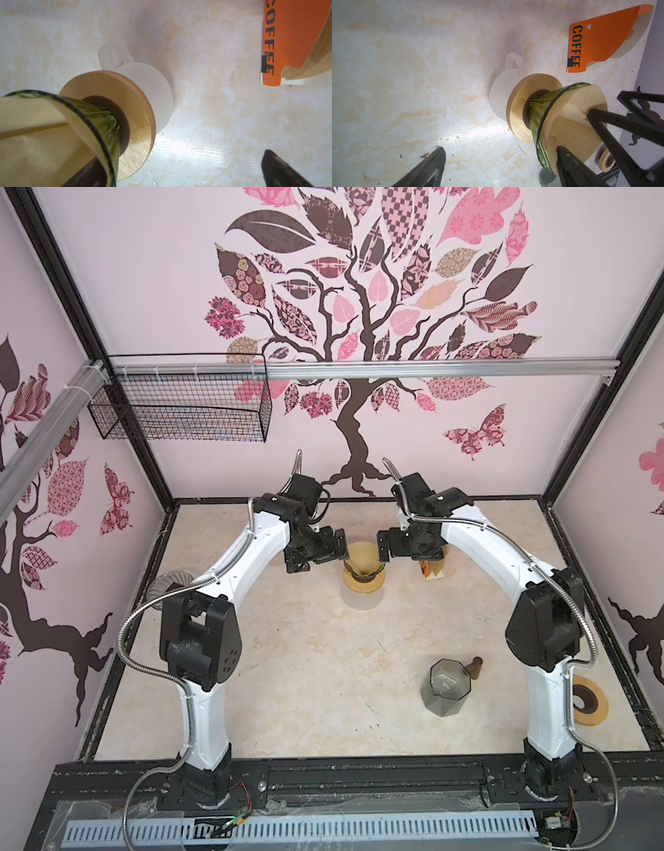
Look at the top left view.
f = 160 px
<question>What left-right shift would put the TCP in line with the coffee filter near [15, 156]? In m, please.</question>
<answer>0.110 to the left</answer>
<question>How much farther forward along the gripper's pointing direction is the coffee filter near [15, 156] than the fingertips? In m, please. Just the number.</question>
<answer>0.008</answer>
